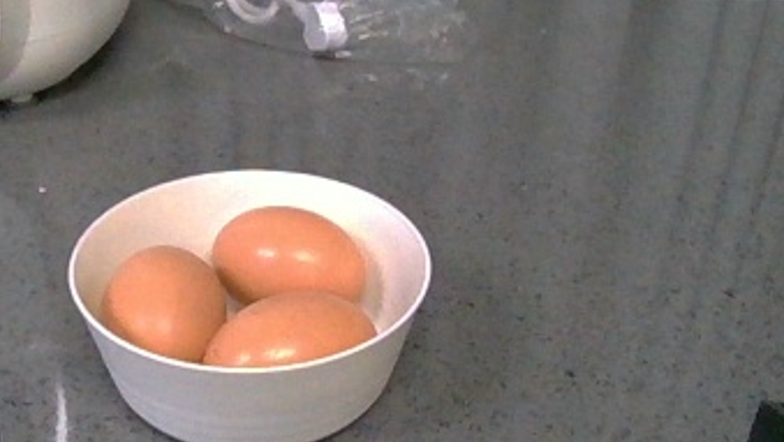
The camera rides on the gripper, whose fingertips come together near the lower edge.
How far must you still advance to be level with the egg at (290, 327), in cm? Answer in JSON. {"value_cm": 14.8}
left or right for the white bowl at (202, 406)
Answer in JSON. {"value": "left"}
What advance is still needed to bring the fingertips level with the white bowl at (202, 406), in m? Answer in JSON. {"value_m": 0.130}
